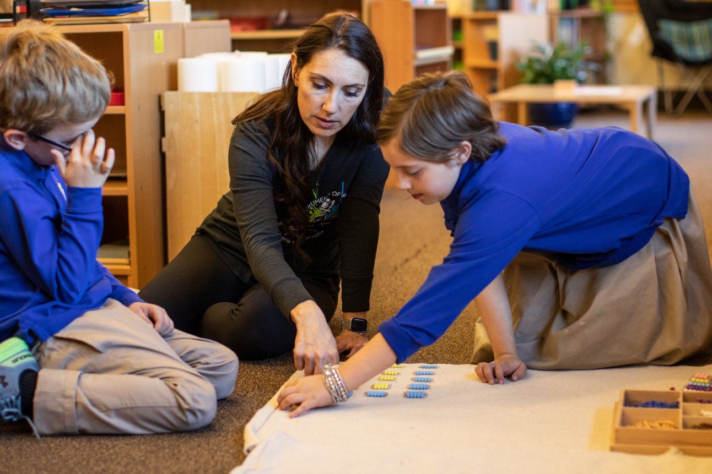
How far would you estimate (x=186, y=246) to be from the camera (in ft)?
7.77

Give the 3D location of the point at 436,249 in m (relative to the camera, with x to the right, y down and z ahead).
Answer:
(0.28, 0.04, 3.38)

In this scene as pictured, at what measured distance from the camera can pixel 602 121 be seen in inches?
294

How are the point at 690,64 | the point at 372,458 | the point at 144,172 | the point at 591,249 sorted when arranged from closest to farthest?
the point at 372,458 → the point at 591,249 → the point at 144,172 → the point at 690,64

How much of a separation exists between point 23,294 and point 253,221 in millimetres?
514

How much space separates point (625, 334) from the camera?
6.61 feet

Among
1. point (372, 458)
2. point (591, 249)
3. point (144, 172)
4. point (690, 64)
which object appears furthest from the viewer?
point (690, 64)

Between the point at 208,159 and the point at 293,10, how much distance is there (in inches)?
97.0

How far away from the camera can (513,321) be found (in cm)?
211

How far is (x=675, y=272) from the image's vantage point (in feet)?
6.69

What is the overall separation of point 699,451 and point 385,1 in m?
3.24

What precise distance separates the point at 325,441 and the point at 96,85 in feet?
2.43

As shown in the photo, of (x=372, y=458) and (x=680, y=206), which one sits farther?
(x=680, y=206)

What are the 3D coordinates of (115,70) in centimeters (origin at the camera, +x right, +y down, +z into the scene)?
(-76, -53, 305)

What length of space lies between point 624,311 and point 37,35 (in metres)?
1.27

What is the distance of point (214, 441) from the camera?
1742 millimetres

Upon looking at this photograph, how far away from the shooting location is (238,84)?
2.71 m

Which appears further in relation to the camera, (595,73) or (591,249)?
(595,73)

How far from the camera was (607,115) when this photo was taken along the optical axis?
7.96 metres

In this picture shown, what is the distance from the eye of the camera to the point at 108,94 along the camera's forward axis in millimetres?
1733

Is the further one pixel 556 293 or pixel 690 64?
pixel 690 64

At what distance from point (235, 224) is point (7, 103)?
0.77 meters

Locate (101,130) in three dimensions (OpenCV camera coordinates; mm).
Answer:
(-817, -341, 3087)
